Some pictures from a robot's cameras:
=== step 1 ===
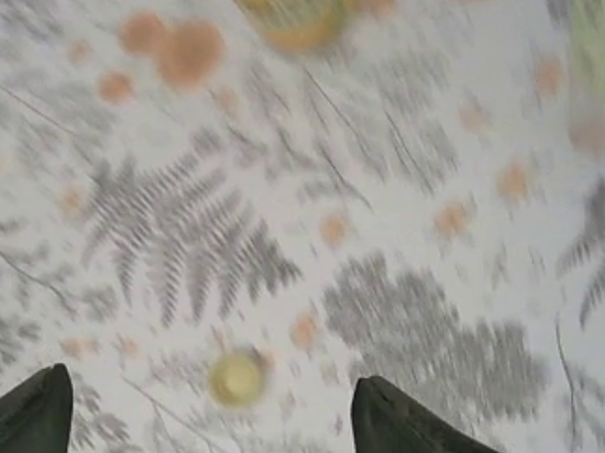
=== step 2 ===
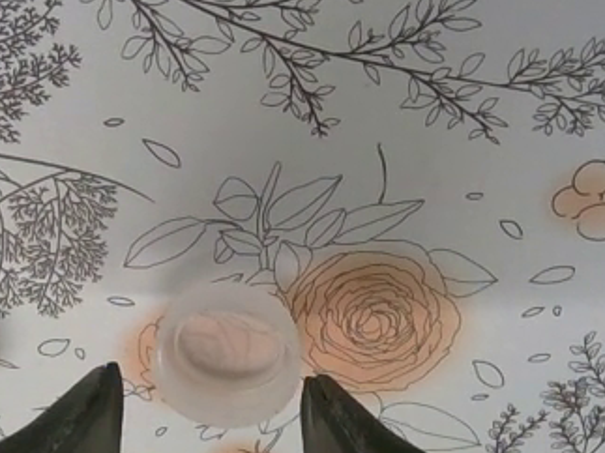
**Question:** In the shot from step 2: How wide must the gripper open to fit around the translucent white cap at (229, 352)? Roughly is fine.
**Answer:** 33 mm

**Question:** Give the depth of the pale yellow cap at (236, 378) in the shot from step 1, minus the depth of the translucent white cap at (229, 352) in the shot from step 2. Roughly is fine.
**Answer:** 244 mm

